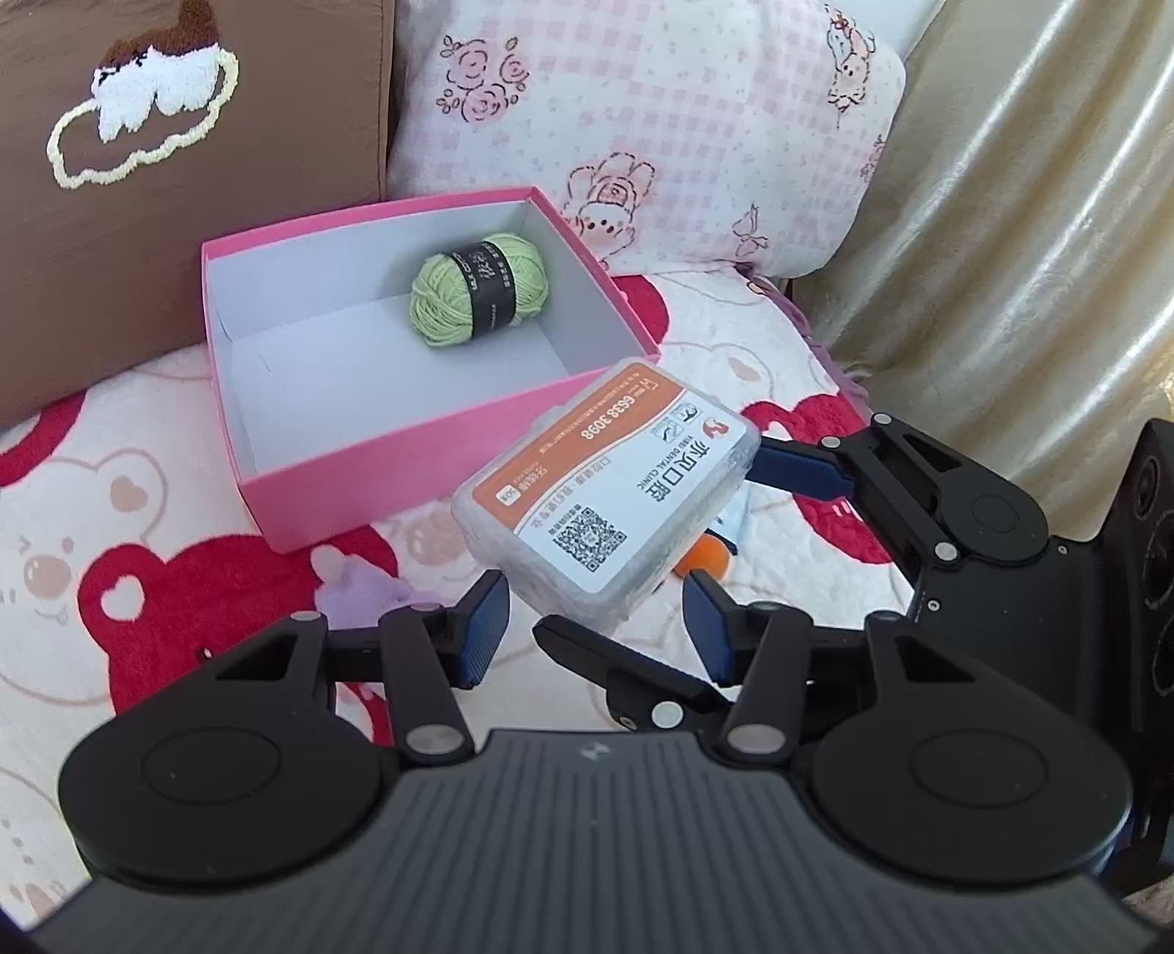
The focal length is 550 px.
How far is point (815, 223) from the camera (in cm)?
64.5
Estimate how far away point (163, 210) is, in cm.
26.3
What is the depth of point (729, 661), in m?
0.108
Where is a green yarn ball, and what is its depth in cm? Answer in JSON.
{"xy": [478, 290], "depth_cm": 41.4}
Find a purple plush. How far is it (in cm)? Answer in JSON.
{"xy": [360, 595], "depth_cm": 30.5}
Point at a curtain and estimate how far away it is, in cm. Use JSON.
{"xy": [1028, 221], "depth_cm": 56.0}
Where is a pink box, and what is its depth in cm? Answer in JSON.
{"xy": [353, 478], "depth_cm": 29.1}
